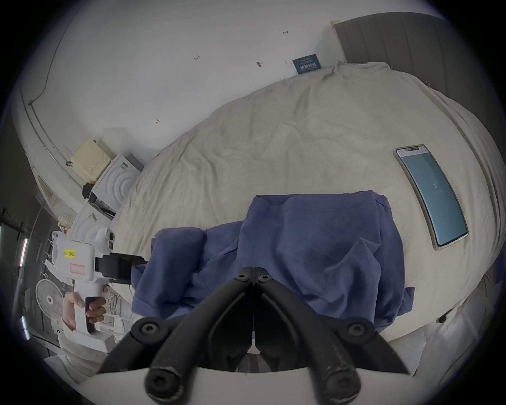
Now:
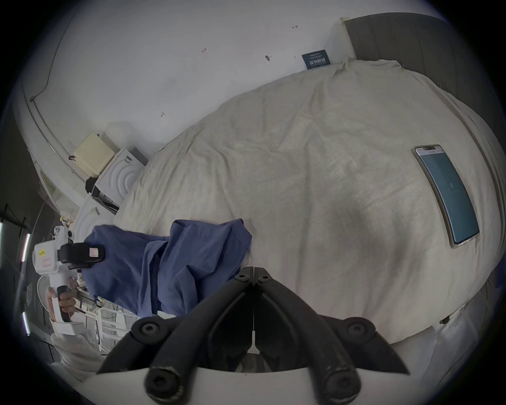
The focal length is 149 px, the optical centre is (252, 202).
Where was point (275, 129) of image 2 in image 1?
[260, 137]
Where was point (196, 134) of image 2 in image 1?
[189, 141]
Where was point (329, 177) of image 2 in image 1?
[306, 183]
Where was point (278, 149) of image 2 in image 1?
[261, 157]
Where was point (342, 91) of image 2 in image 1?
[328, 96]
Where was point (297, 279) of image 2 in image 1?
hidden
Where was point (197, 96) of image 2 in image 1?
[191, 103]
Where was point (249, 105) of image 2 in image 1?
[240, 112]
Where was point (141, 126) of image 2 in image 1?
[136, 132]
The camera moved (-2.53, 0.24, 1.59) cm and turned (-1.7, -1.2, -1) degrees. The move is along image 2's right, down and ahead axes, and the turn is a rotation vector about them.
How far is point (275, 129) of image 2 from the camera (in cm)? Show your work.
Same point in image 1: (260, 137)
Lens distortion: too large to triangulate
Depth by eye ≈ 33.6 cm
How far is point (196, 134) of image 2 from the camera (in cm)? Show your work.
Same point in image 1: (189, 141)
Lens distortion: too large to triangulate
Depth by eye ≈ 69.5 cm
